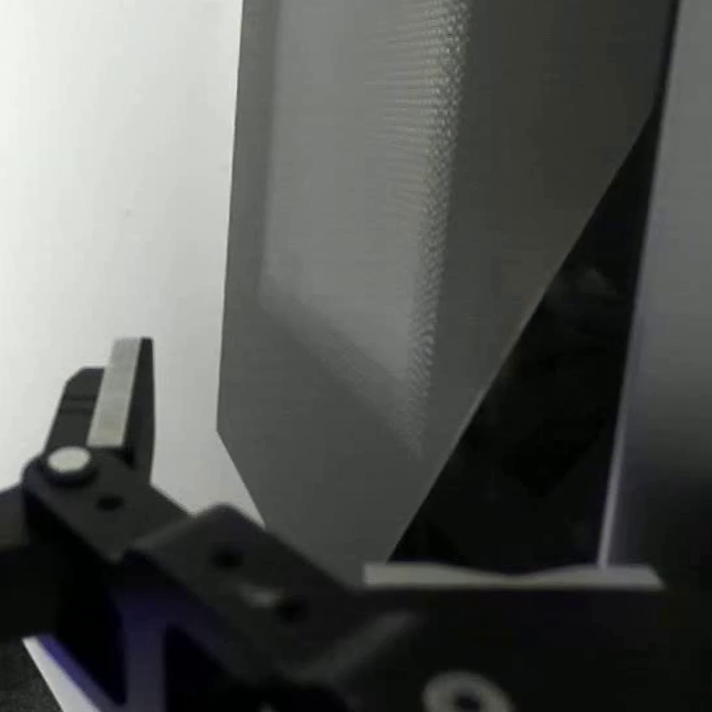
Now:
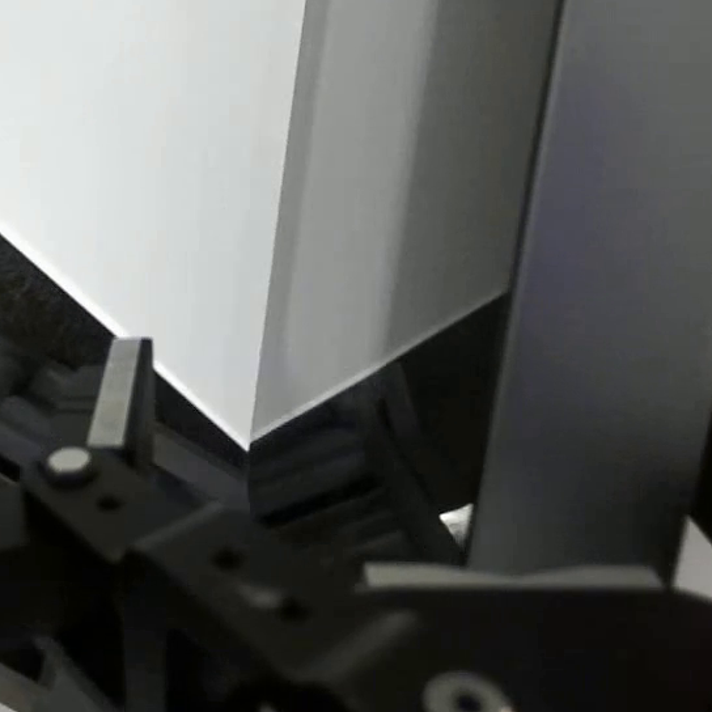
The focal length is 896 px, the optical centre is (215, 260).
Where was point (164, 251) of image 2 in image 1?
out of view
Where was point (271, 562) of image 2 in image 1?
on the gripper
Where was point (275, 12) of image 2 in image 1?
out of view
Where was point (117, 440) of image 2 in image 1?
on the gripper
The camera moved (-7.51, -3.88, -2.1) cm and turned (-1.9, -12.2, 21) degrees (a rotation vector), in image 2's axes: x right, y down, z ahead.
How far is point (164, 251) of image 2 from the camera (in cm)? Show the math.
Match in image 1: out of view, so can't triangulate
Depth by eye ≈ 36.4 cm
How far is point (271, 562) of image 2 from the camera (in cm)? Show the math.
Match in image 1: it moves with the camera, so can't triangulate
Depth by eye ≈ 9.0 cm
